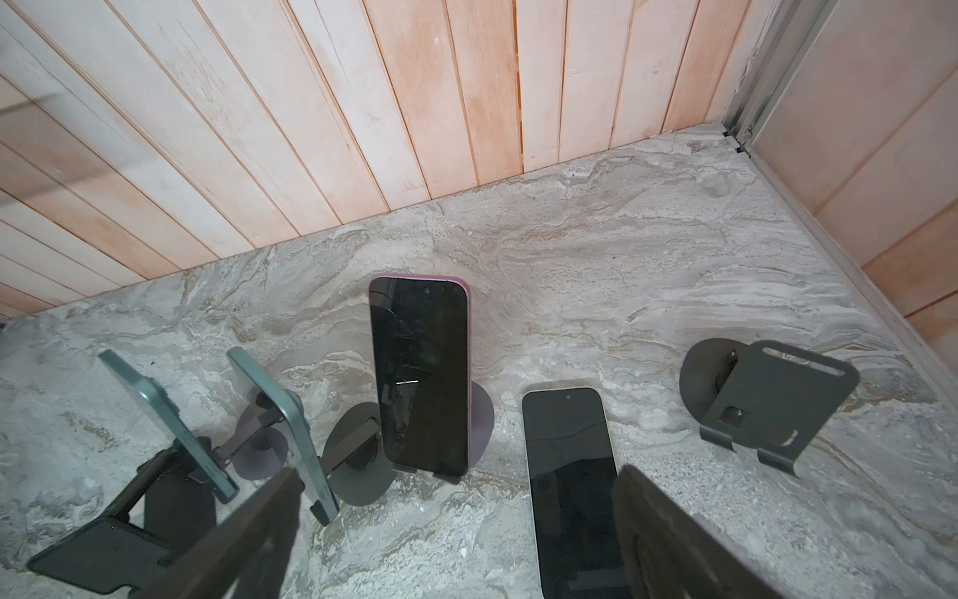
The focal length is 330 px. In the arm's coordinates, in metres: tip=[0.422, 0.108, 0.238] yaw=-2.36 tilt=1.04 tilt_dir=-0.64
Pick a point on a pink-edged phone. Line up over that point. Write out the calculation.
Pink-edged phone: pixel (420, 374)
Going straight down, the gripper lands at: (517, 504)
Error right in the image ≈ -0.051 m
Error up in the image ≈ 0.072 m
Image right, in the arm's axes = (cos(yaw), sin(yaw)) = (cos(-2.36), sin(-2.36)) = (-0.710, -0.704)
Image up, in the arm's axes = (-sin(yaw), cos(yaw)) = (0.704, -0.710)
Move = error right × image right + error up × image up = -0.051 × (-0.710, -0.704) + 0.072 × (0.704, -0.710) = (0.087, -0.015) m
Target = tip + move = (0.422, 0.108) + (0.087, -0.015) = (0.509, 0.093) m
Length of the move = √(0.087² + (-0.015)²) = 0.088 m
Lined up before moving (within 0.02 m)? 0.088 ≥ 0.02, so no
